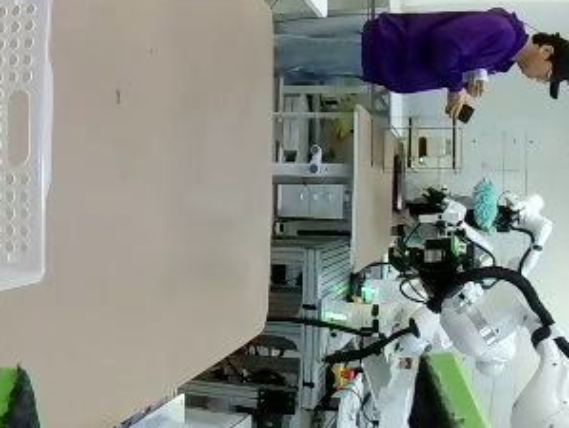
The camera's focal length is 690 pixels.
Query: Point 469,44 — depth? Answer in a sentence.
Result: Point 469,44 lies at roughly 7.2 ft from the camera.
Query: Which is further off, point 341,307 or point 556,177? Answer in a sentence.
Result: From the camera's viewpoint, the farther of point 341,307 and point 556,177 is point 556,177.
Query: Say the depth of point 208,52. Answer in a sentence.
Result: Looking through the camera, point 208,52 is about 3.0 ft away.
